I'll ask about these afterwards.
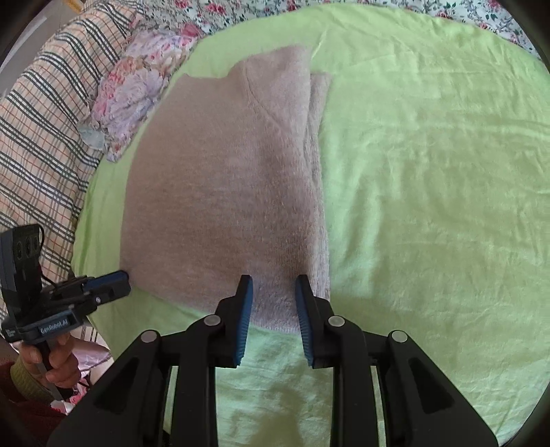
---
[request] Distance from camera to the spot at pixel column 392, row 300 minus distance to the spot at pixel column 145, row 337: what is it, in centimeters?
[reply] 5.2 cm
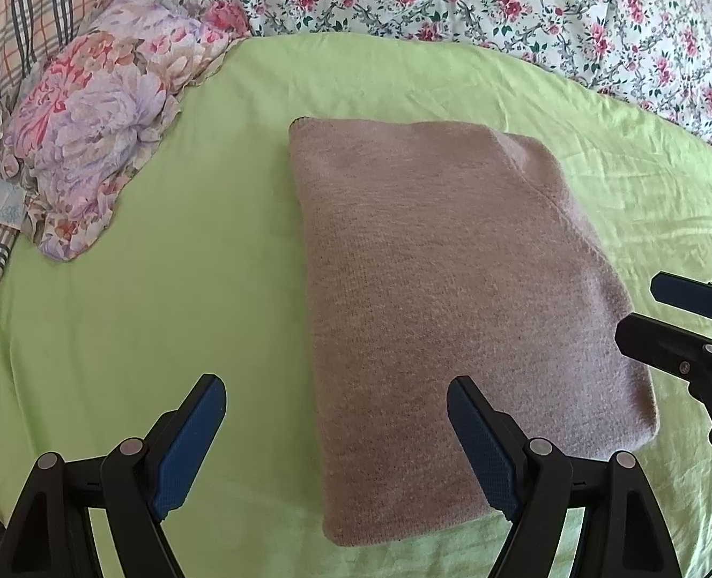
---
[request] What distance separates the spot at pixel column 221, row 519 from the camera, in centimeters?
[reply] 15.5 cm
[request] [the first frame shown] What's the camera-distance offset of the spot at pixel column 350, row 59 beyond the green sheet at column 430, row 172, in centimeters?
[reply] 5.5 cm
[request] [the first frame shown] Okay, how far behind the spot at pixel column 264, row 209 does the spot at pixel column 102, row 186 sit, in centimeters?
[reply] 24.0 cm
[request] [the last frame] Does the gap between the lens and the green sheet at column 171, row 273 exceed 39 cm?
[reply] no
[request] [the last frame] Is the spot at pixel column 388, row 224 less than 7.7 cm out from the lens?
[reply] no
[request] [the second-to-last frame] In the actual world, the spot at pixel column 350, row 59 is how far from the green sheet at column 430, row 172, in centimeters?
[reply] 17.4 cm
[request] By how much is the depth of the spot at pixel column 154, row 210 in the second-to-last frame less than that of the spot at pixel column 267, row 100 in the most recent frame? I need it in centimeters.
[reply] 15.7 cm
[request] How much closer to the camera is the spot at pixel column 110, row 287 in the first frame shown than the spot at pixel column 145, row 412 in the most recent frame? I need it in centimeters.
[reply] 3.1 cm
